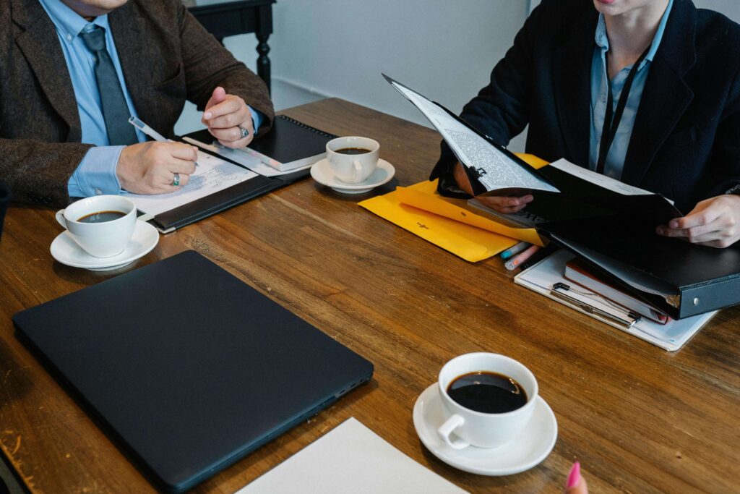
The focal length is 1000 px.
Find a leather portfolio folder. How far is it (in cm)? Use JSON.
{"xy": [238, 188], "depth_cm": 151.5}
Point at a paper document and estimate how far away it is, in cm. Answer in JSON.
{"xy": [476, 150], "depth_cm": 134.5}
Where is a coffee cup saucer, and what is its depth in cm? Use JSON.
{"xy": [486, 457], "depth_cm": 100.8}
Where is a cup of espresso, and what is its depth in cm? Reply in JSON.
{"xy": [485, 400], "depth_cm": 102.0}
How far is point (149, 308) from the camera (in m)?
1.195
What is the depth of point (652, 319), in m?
1.217
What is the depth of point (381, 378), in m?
1.121
